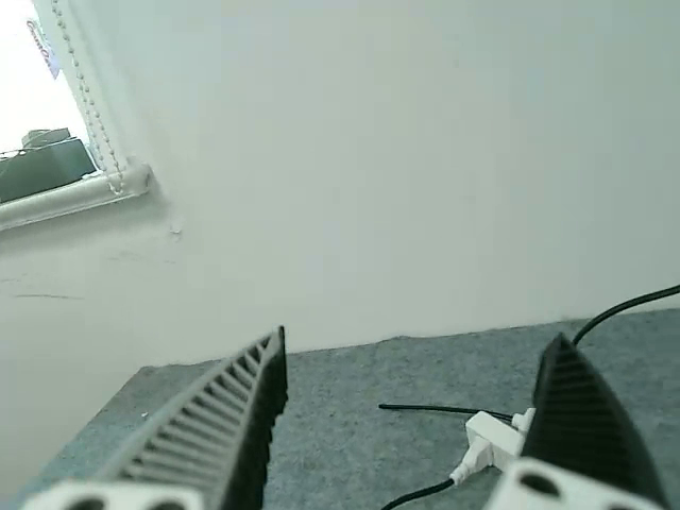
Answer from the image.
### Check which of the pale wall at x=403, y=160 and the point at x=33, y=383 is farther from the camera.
point at x=33, y=383

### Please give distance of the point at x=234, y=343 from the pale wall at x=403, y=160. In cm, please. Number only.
32.3

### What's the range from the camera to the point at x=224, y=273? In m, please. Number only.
0.592

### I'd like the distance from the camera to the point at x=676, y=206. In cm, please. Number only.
46.2

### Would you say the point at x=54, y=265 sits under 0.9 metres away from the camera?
yes

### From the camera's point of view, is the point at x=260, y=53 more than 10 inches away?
yes

